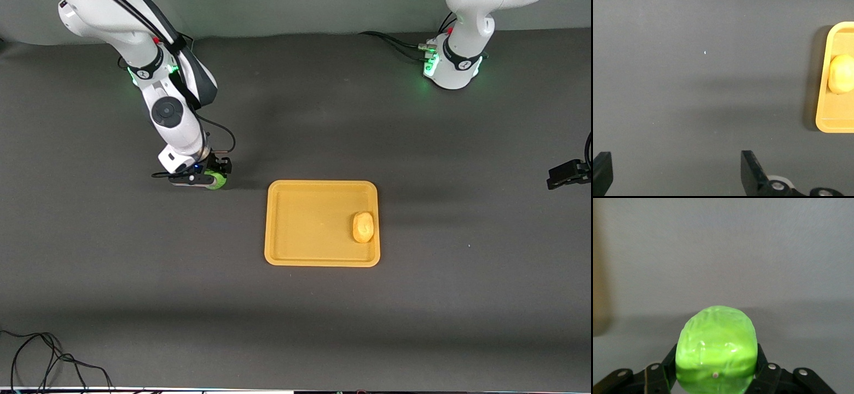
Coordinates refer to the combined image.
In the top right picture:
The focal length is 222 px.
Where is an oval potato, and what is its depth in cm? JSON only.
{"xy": [842, 73], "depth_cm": 48.2}
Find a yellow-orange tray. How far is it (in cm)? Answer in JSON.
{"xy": [826, 65], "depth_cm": 50.0}
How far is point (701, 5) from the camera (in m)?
0.494
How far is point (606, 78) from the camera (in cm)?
53.2
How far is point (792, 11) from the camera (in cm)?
49.6
